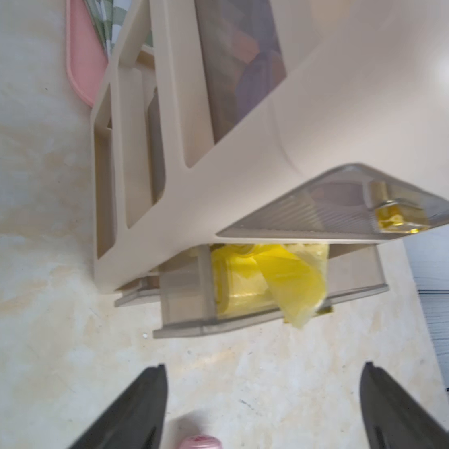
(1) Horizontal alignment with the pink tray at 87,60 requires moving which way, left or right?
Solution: left
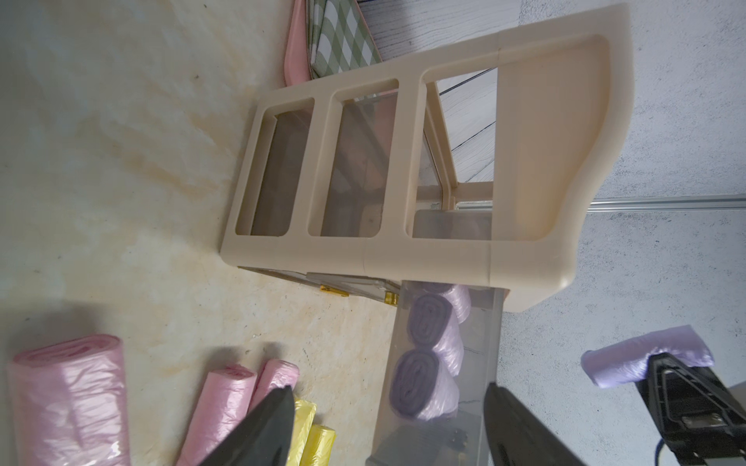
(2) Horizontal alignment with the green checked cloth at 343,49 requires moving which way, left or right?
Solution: left
